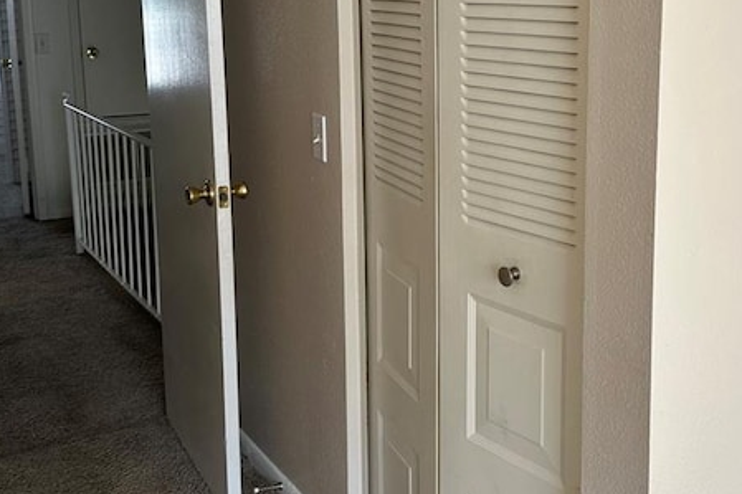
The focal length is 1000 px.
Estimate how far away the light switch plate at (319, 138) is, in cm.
241.4
